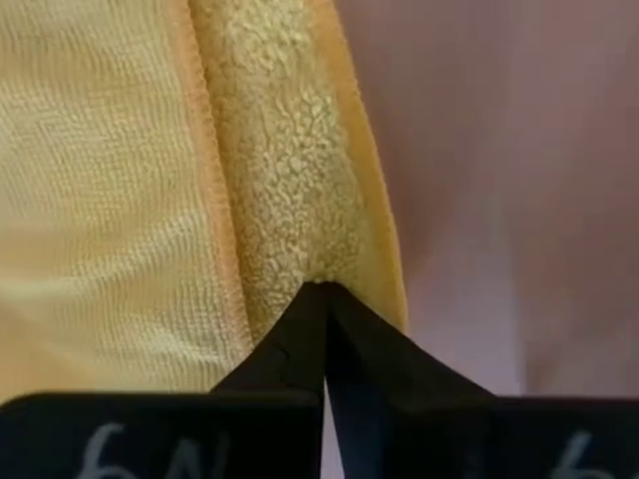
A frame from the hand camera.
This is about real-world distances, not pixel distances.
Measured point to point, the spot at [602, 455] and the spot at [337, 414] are 0.056 m apart.
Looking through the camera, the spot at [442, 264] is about 0.079 m away.
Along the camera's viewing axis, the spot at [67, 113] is 0.090 m out.
